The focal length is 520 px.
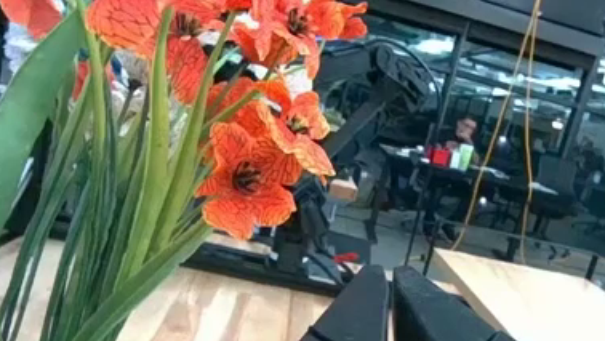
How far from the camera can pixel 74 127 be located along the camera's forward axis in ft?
0.646

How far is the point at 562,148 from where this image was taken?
407.0cm

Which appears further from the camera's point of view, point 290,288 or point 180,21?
point 290,288

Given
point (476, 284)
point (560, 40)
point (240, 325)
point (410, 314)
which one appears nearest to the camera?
point (410, 314)

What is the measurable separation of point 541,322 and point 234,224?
0.353m

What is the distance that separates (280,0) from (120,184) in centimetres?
8.3

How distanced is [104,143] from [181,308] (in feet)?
1.538

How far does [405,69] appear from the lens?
777 mm

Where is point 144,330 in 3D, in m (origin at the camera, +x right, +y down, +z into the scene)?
(-0.164, 0.168, 0.552)

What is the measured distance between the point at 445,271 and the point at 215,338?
0.845ft

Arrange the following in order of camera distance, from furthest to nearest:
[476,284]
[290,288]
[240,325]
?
[290,288] > [240,325] > [476,284]

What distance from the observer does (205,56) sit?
161 millimetres

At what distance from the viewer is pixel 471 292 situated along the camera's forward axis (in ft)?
1.490

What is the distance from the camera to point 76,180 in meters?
0.209

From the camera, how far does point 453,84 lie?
159.74 inches

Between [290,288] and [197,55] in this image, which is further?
[290,288]

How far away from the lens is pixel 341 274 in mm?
773

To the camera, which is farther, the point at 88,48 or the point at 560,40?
the point at 560,40

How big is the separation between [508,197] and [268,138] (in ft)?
13.399

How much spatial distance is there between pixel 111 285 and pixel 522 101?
4.307 metres

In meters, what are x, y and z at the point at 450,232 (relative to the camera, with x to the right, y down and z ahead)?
(1.153, 0.484, 3.953)

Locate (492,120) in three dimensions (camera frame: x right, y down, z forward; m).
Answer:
(1.511, -0.395, 4.063)

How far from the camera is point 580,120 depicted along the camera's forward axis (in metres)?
4.050
